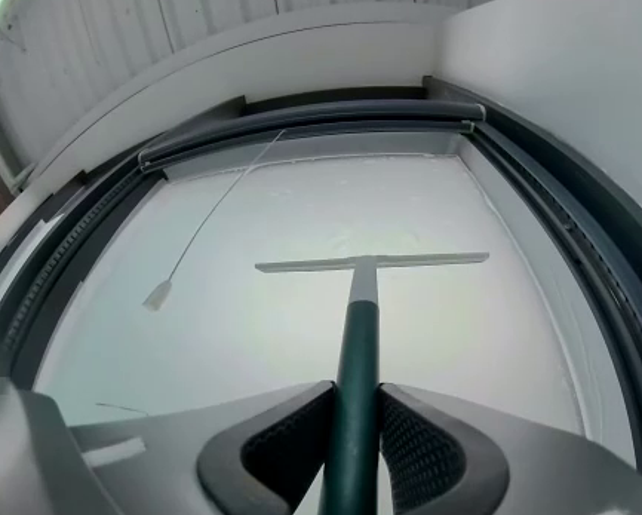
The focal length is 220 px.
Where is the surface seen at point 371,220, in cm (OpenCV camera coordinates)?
(6.7, -5.1, 29.5)

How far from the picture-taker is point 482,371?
13.9 centimetres

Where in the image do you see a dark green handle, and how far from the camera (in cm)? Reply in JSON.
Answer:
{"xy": [358, 397], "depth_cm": 9.0}

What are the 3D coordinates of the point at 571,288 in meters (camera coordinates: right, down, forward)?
(0.223, 0.022, 0.125)

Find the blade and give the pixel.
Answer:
(372,261)

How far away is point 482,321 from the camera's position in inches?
6.63

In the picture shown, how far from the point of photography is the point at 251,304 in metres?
0.237

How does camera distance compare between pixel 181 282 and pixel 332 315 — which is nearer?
pixel 332 315

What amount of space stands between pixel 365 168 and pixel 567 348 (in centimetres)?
40.6

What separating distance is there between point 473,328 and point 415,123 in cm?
37.2

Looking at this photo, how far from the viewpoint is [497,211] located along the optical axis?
26.3cm

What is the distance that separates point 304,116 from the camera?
40.2cm

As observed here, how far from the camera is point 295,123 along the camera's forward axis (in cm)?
40.8

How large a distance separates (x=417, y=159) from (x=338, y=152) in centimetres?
16.1

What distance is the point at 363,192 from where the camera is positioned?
0.350 metres

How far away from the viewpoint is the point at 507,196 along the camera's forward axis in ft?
0.776

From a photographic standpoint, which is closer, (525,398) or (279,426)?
(279,426)

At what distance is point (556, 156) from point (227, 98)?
51.00 inches
